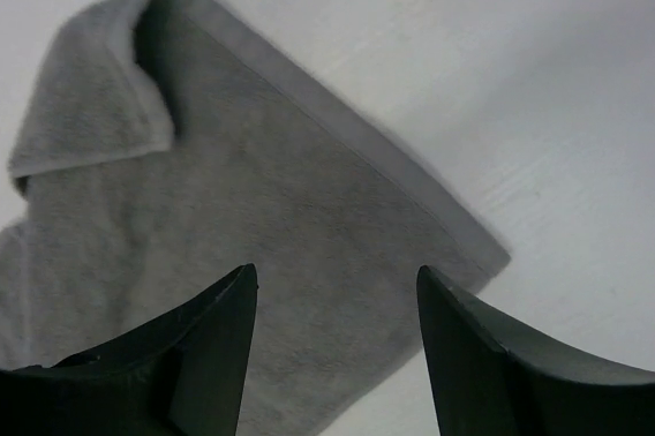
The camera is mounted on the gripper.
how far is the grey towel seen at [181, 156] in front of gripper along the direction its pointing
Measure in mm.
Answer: 117 mm.
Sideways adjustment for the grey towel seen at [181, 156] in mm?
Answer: Left by 92 mm.
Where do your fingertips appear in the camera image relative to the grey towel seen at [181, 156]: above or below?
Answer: Below.
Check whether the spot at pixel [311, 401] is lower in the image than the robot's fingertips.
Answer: Yes.
